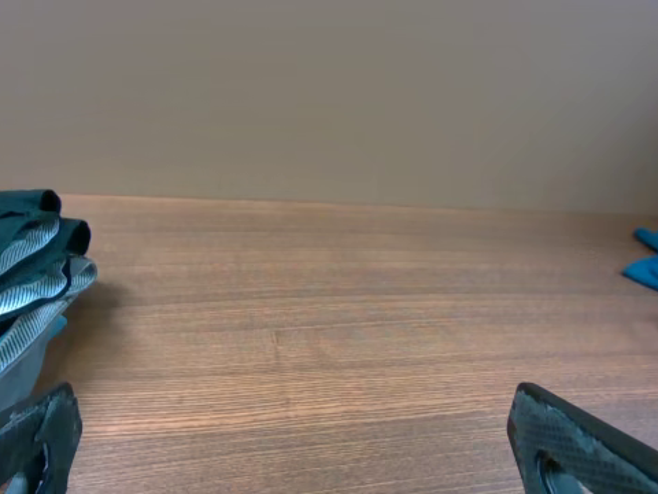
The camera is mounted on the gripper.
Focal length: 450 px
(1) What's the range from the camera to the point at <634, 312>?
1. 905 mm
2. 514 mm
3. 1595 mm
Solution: 2
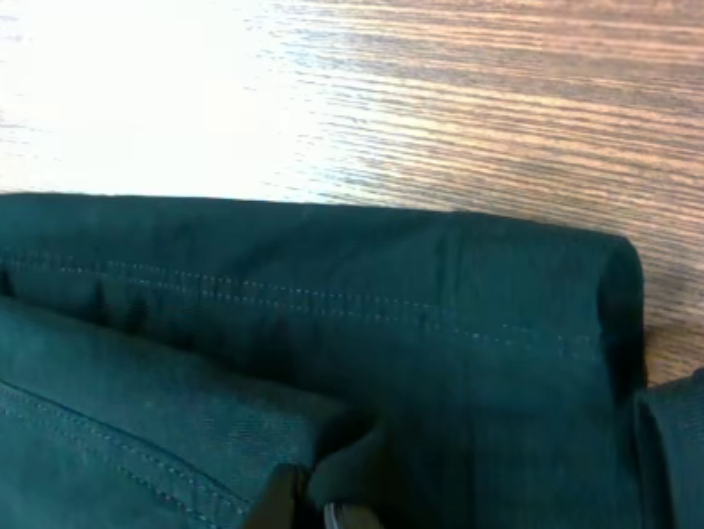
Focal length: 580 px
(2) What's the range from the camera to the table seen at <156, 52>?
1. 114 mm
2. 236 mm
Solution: 2
